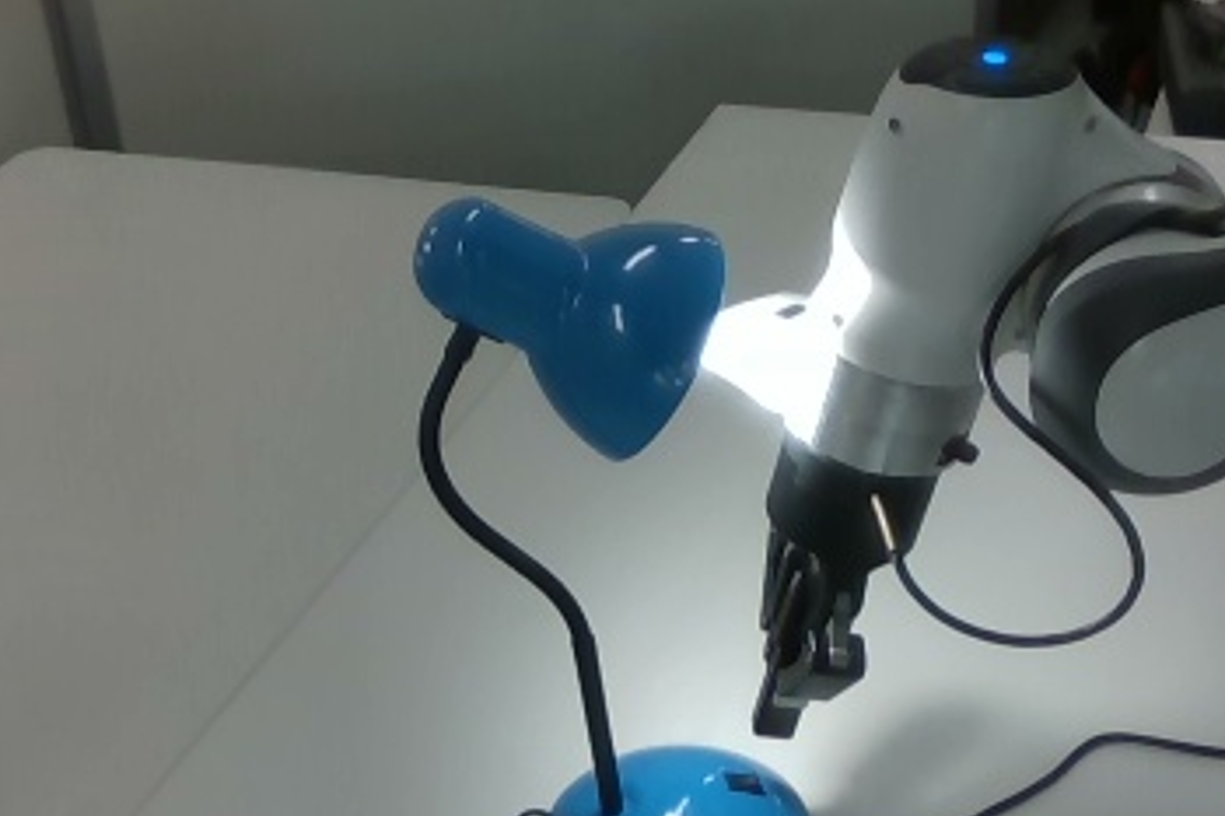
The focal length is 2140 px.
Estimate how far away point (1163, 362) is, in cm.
81.1
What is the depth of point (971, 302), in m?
0.893
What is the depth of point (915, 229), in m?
0.874
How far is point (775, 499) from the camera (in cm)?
98.9
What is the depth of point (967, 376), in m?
0.920
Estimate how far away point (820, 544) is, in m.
0.976
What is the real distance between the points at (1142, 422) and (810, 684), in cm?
23.6
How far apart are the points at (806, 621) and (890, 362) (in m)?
0.148
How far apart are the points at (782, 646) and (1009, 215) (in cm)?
25.0
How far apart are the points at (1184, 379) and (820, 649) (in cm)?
24.4
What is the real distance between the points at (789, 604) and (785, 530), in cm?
4.4
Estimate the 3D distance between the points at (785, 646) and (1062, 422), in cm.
22.6
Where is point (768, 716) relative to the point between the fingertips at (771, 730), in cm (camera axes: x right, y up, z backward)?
-0.3, 0.7, 1.7
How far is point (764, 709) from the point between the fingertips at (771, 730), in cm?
2.2
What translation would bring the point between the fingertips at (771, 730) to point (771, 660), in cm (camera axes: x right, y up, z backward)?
-0.3, 3.5, 3.2
